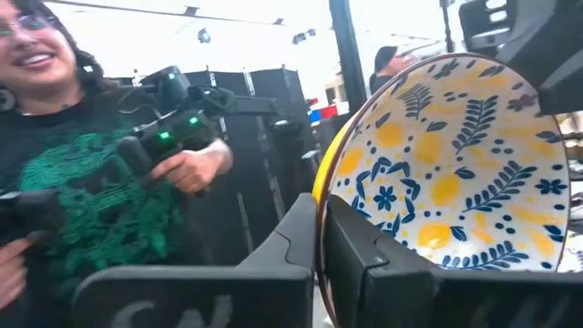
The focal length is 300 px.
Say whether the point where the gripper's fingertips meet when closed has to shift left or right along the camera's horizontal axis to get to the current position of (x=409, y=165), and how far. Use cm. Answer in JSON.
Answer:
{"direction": "right", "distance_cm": 4.8}

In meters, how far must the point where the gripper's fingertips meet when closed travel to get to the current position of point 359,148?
0.037

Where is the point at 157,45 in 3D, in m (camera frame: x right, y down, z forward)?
(-1.368, -1.205, 2.954)

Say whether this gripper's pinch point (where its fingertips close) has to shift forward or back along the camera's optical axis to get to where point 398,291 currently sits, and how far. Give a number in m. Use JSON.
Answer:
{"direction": "back", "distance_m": 0.061}

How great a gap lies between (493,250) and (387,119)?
0.084 m

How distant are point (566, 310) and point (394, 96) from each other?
0.323ft

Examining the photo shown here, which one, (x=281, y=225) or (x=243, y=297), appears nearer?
(x=243, y=297)

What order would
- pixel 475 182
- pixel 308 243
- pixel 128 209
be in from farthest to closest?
pixel 128 209 > pixel 475 182 > pixel 308 243

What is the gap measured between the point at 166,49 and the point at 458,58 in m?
3.383

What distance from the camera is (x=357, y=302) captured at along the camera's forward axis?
0.215 ft

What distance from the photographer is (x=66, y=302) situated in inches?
20.77

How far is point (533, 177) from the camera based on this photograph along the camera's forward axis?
140 millimetres

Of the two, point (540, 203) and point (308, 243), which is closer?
point (308, 243)

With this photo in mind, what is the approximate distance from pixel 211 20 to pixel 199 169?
3121 mm

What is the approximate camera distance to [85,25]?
103.90 inches

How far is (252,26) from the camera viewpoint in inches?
131.18

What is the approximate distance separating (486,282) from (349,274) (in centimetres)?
4.1

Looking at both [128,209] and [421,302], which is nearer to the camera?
[421,302]

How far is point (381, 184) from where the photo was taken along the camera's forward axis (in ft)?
0.467

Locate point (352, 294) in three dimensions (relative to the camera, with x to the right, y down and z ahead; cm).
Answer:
(1.5, 3.1, 7.0)

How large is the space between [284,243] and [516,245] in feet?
0.434

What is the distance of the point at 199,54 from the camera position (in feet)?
10.320

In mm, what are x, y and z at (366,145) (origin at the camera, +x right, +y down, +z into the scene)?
(33, -8, 131)

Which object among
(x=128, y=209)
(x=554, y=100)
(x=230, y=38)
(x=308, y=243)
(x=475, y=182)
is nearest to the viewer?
(x=308, y=243)

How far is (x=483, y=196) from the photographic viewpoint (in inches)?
5.83

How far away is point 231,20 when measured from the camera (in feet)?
10.563

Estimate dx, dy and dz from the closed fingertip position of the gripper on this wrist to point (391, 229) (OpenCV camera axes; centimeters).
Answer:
(3.9, 1.4, 3.6)
